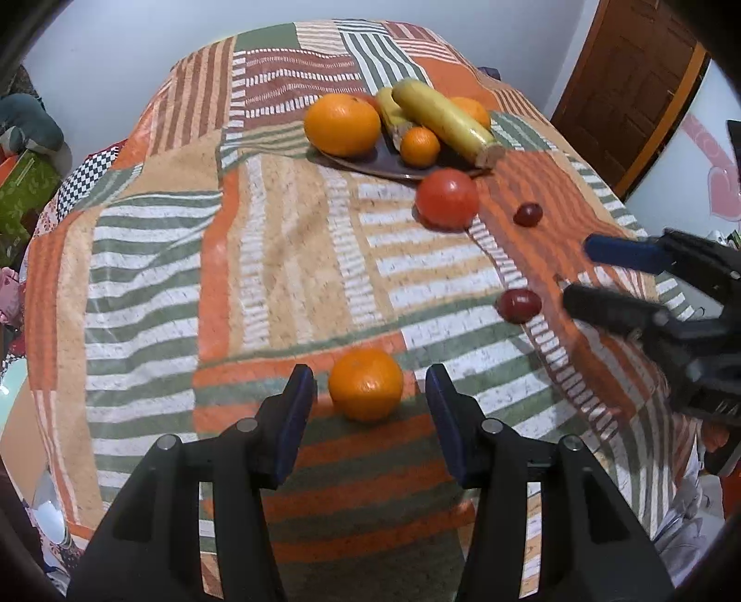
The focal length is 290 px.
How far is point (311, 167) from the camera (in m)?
0.216
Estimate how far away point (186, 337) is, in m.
0.148
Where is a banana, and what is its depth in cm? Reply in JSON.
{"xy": [445, 122], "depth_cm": 19.8}
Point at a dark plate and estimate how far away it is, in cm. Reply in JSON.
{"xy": [371, 165], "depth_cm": 23.1}
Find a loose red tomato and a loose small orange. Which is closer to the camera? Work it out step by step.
Loose red tomato: pixel (447, 198), depth ≈ 17.9 cm
Loose small orange: pixel (366, 383), depth ≈ 11.8 cm
Depths: 11.8 < 17.9
Closer to the camera: loose small orange
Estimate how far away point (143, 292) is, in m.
0.157
